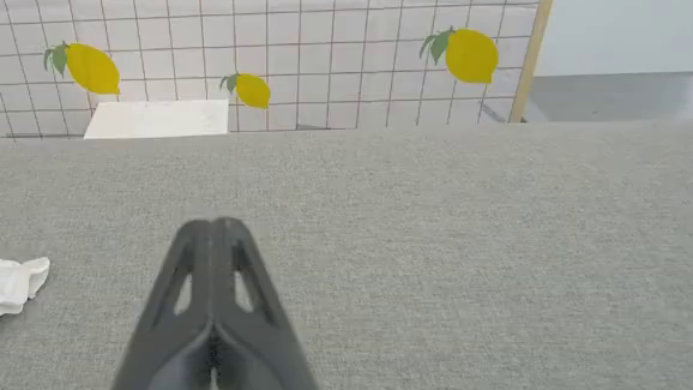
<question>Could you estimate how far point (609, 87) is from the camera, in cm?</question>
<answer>~124.0 cm</answer>
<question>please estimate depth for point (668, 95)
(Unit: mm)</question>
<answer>~1266 mm</answer>
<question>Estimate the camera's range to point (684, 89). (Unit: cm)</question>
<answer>~127.9 cm</answer>
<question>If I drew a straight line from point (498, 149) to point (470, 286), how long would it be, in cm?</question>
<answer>~15.0 cm</answer>
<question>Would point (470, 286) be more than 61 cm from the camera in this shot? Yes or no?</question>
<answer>no</answer>
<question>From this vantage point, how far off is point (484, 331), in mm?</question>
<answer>~289 mm</answer>
